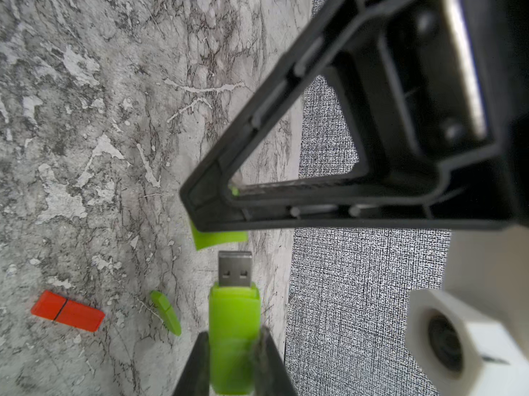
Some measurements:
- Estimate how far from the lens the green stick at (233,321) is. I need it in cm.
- Looks like 8.5 centimetres.
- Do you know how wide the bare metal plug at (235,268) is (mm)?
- The bare metal plug at (235,268): about 12 millimetres.
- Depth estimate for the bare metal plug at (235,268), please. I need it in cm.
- The bare metal plug at (235,268) sits about 8.8 centimetres away.
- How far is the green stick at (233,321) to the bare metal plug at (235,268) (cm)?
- About 1.7 centimetres apart.
